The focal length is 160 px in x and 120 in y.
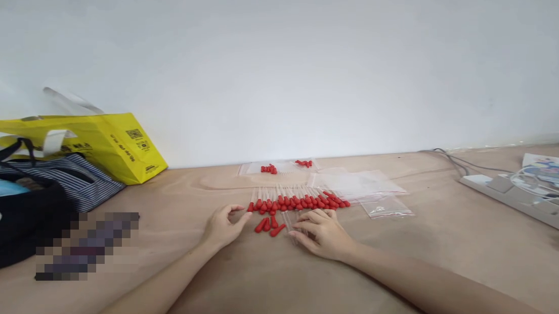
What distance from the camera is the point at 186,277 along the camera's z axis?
0.240m

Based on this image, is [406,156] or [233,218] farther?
[406,156]

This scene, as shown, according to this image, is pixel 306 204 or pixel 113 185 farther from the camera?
pixel 113 185

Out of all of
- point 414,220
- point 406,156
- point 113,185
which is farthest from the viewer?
point 406,156

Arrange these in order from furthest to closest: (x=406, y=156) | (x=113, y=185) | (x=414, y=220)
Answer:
(x=406, y=156) → (x=113, y=185) → (x=414, y=220)

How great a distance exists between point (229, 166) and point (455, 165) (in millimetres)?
873

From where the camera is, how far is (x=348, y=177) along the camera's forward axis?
0.497 meters

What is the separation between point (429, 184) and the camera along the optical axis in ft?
1.460

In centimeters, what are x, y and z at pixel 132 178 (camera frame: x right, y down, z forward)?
(-48.2, 9.5, 55.7)

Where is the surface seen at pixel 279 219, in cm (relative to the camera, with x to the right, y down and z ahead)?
(0.1, 19.1, 35.8)

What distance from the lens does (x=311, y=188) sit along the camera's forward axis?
45.5cm

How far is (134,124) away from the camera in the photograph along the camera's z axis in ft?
1.911

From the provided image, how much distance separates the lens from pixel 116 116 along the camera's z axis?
1.797ft

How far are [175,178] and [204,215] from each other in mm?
291

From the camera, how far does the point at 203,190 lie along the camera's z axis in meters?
0.513

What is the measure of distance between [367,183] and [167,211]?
0.565 m

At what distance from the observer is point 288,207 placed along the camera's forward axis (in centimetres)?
38.6

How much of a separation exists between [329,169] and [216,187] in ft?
1.265

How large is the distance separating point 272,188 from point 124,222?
1.175 ft

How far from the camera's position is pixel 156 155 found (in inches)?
25.37

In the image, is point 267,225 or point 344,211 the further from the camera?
point 344,211

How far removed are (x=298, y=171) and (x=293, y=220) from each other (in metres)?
0.253

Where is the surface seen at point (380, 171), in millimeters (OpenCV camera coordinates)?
(349, 66, 523)
